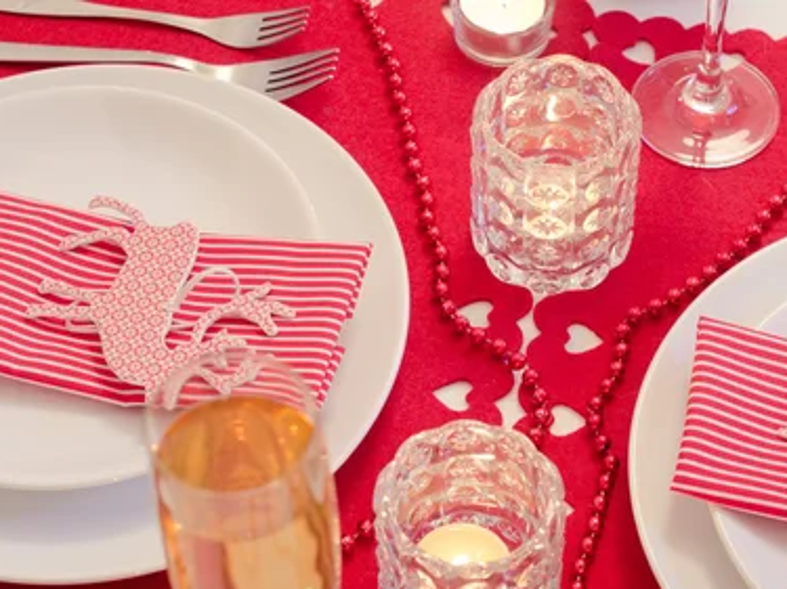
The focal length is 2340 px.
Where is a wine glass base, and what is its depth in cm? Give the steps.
Location: (704, 122)
Edges: (636, 101), (775, 124)
Size in the image = sqrt((775 - 636)^2 + (124 - 101)^2) = 141 px
True size ≈ 6.7 cm
Depth = focal length * true size / size in the image = 2340 * 6.7 / 141 = 111.2 cm
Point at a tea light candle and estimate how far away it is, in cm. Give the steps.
Location: (464, 543)
Edges: (418, 541), (508, 548)
Size in the image = sqrt((508 - 418)^2 + (548 - 541)^2) = 90 px
True size ≈ 3.7 cm
Depth = focal length * true size / size in the image = 2340 * 3.7 / 90 = 96.2 cm
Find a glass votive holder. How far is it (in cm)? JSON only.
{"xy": [469, 548], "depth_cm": 95.2}
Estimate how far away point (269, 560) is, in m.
0.767
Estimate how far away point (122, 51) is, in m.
1.126
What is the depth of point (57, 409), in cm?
96.1
